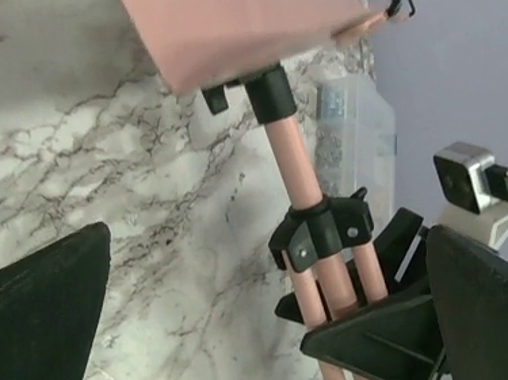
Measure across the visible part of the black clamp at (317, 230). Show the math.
Real span ≈ 6.1 cm
Endpoints: (272, 251), (368, 208)
Span in pixels = √((368 - 272)² + (251 - 208)²) = 105 px
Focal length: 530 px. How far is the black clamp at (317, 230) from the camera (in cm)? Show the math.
Distance = focal length · real span / span in pixels = 530 · 6.1 / 105 = 30.8 cm
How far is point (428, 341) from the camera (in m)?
0.322
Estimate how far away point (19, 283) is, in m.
0.099
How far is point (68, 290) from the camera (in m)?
0.120
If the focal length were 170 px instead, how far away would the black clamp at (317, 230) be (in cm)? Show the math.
Distance = focal length · real span / span in pixels = 170 · 6.1 / 105 = 9.9 cm
